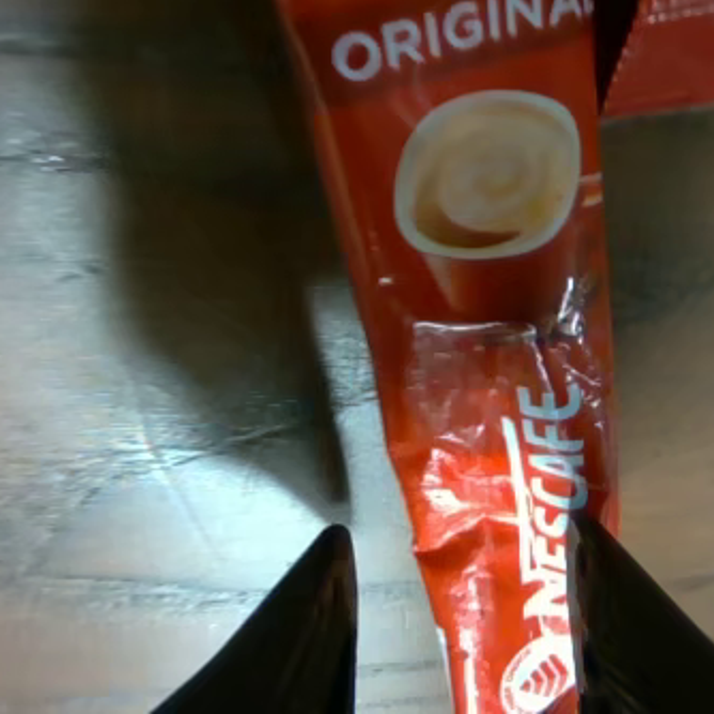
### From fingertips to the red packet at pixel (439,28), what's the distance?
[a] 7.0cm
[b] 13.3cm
[a] 7.0cm

